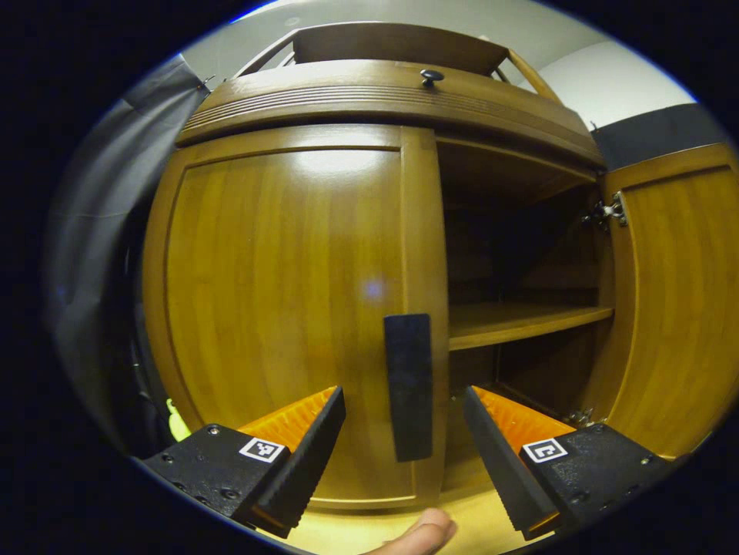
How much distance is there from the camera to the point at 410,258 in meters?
0.173

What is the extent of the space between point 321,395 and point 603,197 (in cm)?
40.5

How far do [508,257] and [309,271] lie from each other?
0.473 metres

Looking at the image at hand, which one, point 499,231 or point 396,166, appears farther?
point 499,231

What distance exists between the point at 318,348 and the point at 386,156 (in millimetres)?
174

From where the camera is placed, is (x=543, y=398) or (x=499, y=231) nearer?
(x=543, y=398)

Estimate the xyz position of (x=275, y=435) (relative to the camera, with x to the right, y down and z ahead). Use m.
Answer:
(-0.047, 0.080, 0.085)

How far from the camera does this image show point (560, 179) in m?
0.231

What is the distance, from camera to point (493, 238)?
0.514 meters

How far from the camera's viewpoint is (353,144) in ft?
0.573

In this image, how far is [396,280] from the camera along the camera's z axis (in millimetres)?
172

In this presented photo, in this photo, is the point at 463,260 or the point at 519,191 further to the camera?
the point at 463,260

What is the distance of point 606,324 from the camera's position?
21.3cm

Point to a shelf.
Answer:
(522, 320)

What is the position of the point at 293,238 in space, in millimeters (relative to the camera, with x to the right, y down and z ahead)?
(-55, -31, 168)

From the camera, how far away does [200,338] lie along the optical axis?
6.19 inches

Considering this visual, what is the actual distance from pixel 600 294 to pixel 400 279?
30.1 cm

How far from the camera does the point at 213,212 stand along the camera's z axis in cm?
16.3
